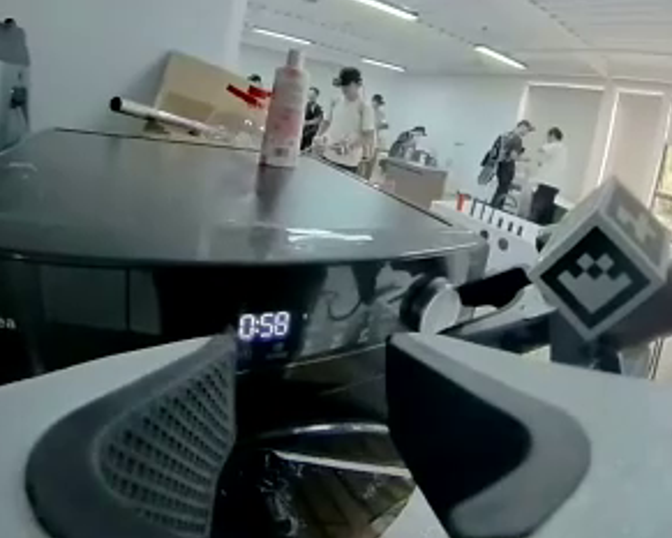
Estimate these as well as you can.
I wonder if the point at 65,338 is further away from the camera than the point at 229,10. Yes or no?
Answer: no
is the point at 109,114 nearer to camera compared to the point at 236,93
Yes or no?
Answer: no
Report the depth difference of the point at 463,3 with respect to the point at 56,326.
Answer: 3.012 m
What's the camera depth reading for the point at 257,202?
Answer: 0.390 m
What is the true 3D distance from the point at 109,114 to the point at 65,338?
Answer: 1.501 m
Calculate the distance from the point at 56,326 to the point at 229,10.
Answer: 1.676 m
